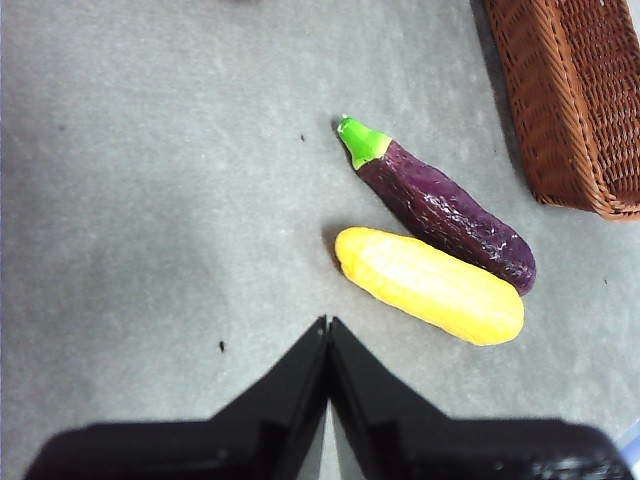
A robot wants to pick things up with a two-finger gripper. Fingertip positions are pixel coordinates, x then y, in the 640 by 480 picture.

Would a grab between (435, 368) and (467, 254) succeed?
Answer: No

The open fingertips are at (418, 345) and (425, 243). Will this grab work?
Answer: Yes

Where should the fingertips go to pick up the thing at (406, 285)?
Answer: [[402, 233], [433, 348]]

